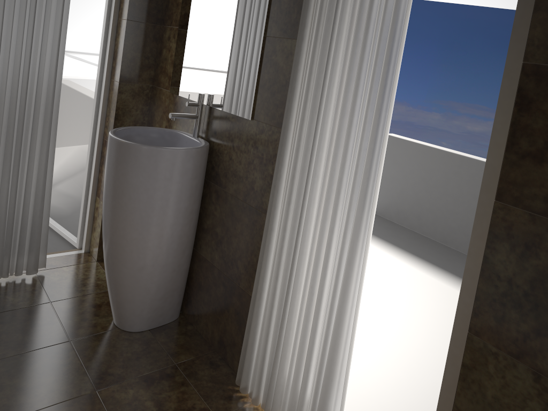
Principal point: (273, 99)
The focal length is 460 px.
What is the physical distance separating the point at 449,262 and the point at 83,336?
8.99 ft

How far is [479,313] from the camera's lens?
1192mm

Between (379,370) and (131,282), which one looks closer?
(131,282)

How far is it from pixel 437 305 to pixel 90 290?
6.77 ft

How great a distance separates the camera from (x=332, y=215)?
1547 mm

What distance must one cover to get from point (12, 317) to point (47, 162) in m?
0.73

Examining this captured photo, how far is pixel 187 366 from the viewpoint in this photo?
1956mm

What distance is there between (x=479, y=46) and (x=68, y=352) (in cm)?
1489

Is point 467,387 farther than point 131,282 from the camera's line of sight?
No

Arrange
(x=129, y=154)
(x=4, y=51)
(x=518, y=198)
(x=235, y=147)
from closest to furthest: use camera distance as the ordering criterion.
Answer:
(x=518, y=198)
(x=129, y=154)
(x=235, y=147)
(x=4, y=51)

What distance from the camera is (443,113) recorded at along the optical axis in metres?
15.0

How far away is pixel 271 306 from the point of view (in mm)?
1731

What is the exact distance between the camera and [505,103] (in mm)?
1275

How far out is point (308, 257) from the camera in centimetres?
166

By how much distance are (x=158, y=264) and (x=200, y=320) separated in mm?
399

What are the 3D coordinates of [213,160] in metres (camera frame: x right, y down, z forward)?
(-0.29, 0.29, 2.19)

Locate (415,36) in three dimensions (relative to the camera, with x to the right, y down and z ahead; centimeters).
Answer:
(462, -205, 1516)

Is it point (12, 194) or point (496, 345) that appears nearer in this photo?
point (496, 345)

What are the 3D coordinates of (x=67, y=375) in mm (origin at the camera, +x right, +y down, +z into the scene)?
(-805, 1078, 1804)

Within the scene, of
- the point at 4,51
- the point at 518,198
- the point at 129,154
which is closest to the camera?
the point at 518,198

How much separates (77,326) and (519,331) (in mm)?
1854

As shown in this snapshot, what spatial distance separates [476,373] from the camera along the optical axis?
1.19m

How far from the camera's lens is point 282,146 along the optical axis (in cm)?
175
